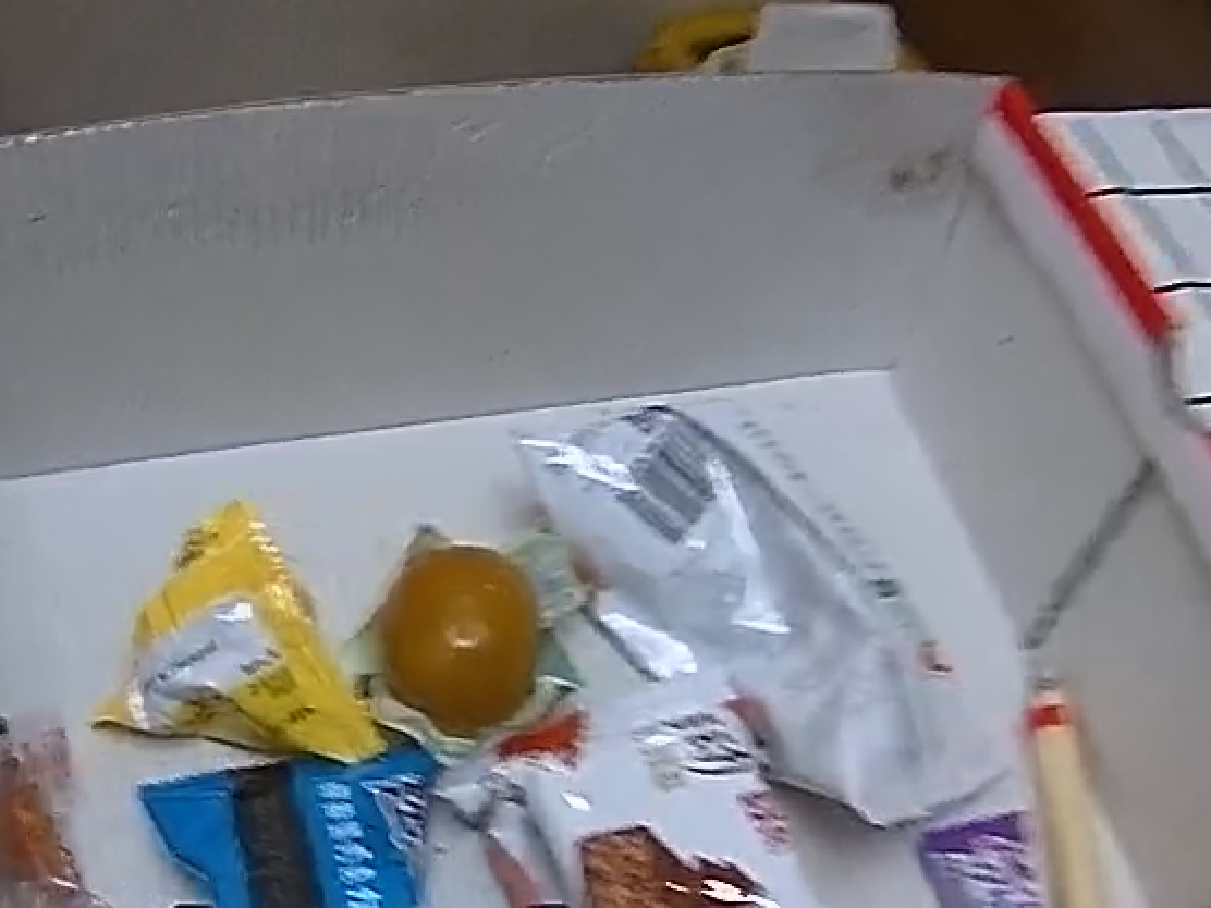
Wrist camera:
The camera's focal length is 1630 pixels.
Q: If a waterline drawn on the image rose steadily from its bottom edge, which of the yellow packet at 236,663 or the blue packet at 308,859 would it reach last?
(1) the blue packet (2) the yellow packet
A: 2
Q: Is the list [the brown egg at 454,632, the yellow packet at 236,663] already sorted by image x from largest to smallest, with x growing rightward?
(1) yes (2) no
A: 1
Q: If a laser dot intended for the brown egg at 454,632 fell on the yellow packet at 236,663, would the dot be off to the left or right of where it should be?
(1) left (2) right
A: 1
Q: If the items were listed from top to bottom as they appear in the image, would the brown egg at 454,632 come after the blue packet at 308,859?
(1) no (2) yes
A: 1
